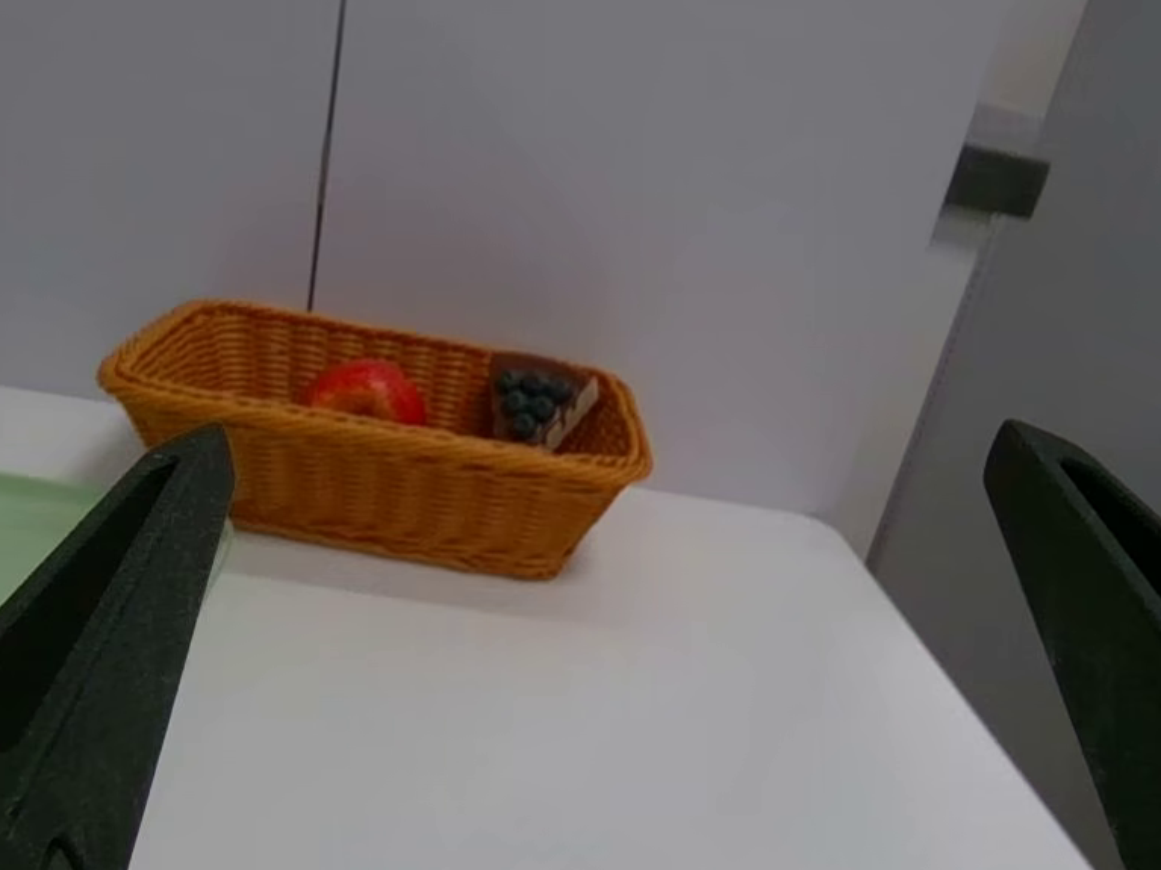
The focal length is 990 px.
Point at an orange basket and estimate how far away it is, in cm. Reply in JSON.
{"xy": [394, 506], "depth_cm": 52.9}
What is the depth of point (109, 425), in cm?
63.3
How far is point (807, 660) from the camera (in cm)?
53.0
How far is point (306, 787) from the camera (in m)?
0.370
